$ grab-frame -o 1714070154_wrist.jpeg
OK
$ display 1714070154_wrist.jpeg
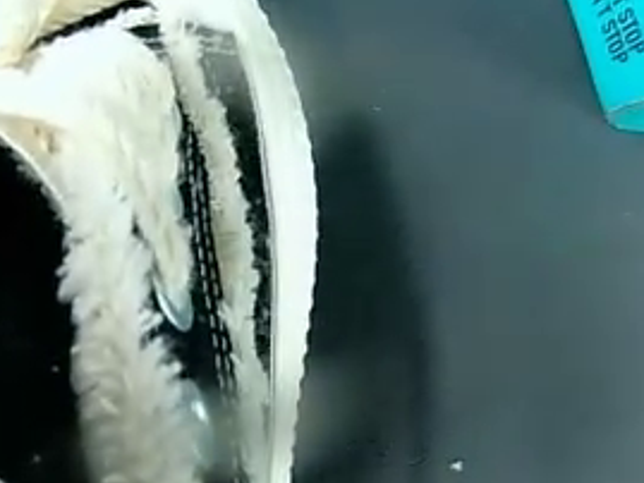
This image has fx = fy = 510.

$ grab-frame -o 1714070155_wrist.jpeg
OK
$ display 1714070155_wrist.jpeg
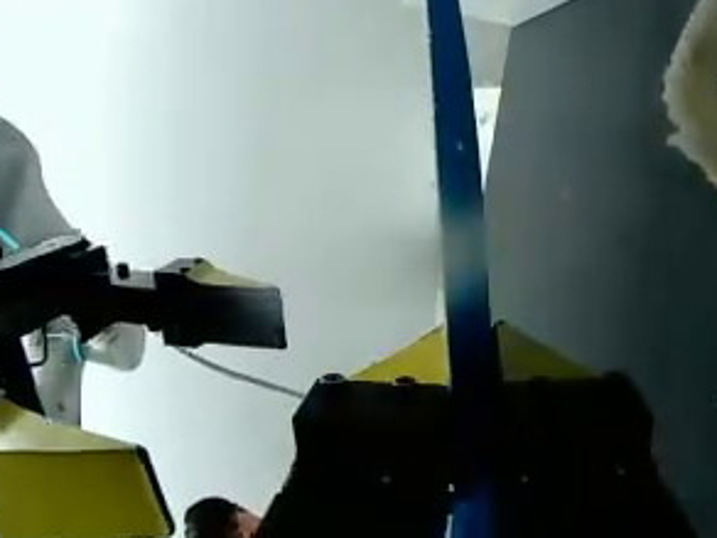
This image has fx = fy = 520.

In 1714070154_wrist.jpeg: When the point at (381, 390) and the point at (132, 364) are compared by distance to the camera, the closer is the point at (132, 364).
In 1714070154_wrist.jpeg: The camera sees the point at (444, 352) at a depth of 0.18 metres.
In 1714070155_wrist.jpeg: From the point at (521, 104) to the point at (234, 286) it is 0.44 metres.
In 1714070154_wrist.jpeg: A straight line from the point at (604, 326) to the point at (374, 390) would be 0.11 metres long.
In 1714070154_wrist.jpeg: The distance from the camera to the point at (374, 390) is 0.17 metres.
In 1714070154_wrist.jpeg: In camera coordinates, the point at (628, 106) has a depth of 0.18 metres.
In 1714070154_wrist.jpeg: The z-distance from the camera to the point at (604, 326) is 0.19 metres.
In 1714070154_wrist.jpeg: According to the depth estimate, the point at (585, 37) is 0.20 metres from the camera.
